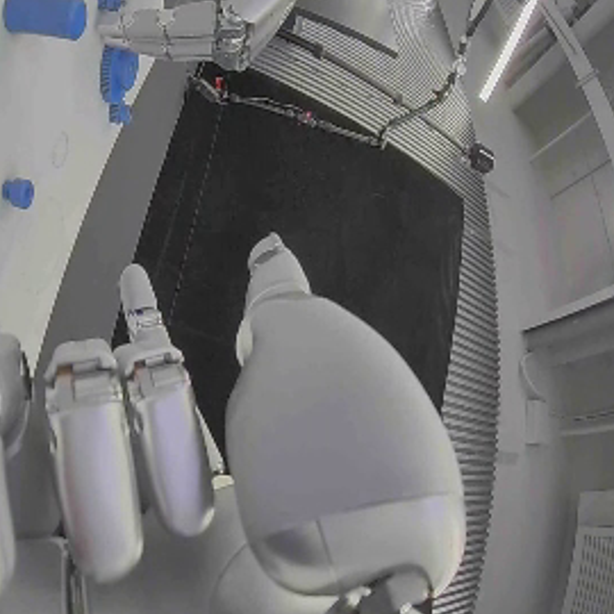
the spot at (421, 51) depth from viewpoint: 1.855 meters.
sensor-to-spot at (455, 592) distance: 1.389 meters.
depth of the spot at (499, 435): 1.627 meters.
the spot at (308, 255) compared to the spot at (185, 280), nearer: The spot at (185, 280).
the spot at (217, 183) distance from lens: 1.096 meters.
estimated depth of the spot at (23, 237): 0.144 meters.
